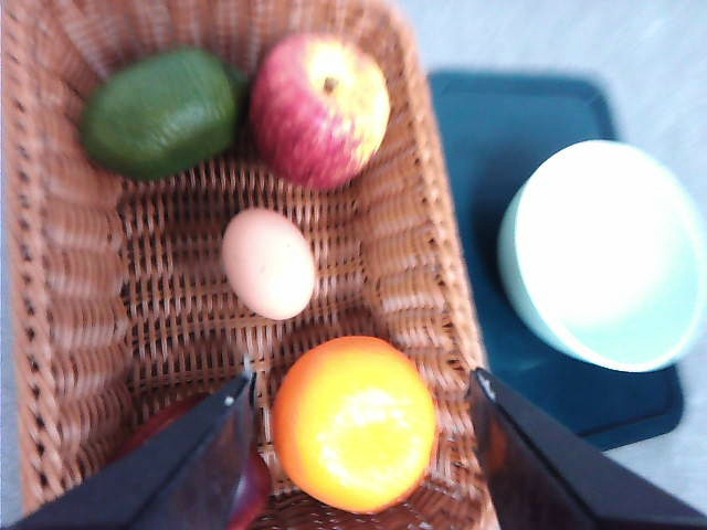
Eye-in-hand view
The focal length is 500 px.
Work out how far the spot at (268, 404) is from the camera's viewpoint. (Unit: cm) Return JSON.
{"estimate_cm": 26.8}
Depth estimate for the spot at (299, 22), please. (Unit: cm) Return JSON.
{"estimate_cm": 27.6}
i need the depth for the spot at (306, 254)
(Unit: cm) Return JSON.
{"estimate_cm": 25.2}
nearer the camera? the spot at (170, 231) or the spot at (381, 413)
Return JSON.
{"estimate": "spot at (381, 413)"}
